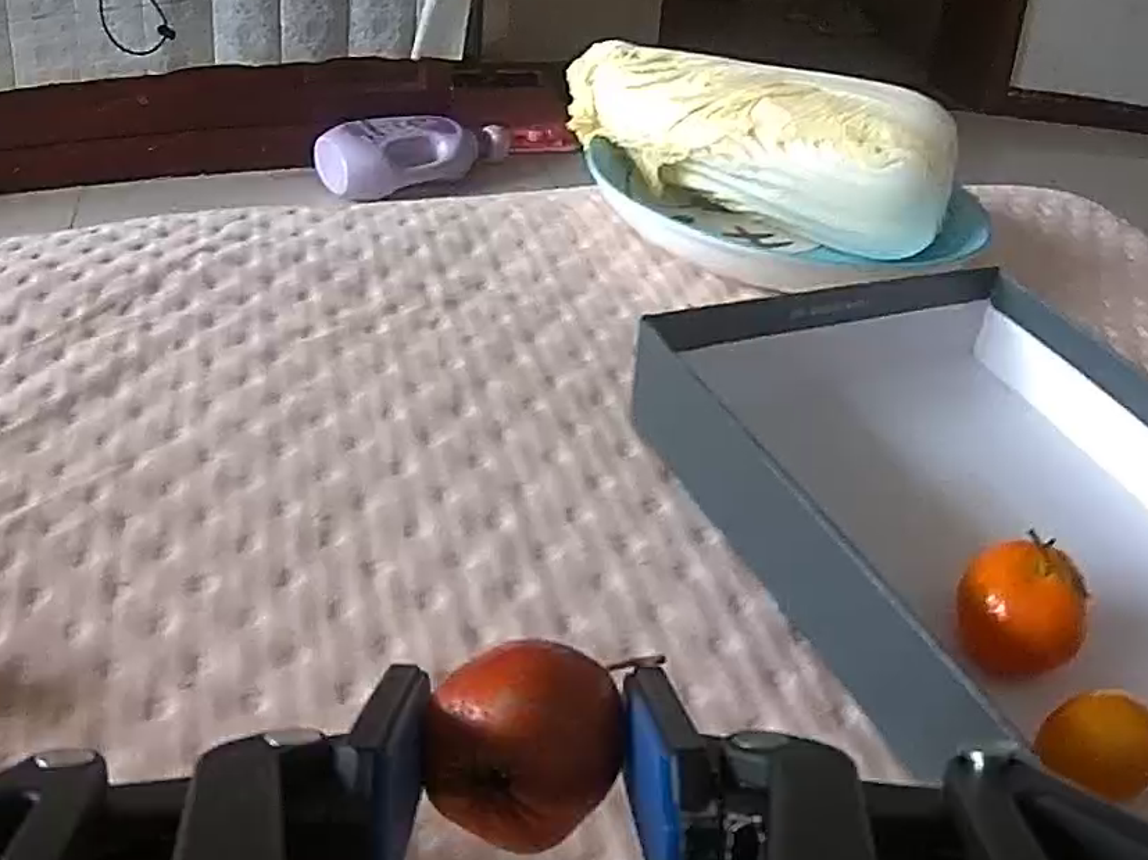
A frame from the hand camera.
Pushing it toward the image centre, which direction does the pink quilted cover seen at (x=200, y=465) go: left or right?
Right.
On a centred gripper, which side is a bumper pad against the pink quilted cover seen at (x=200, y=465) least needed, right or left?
Right.
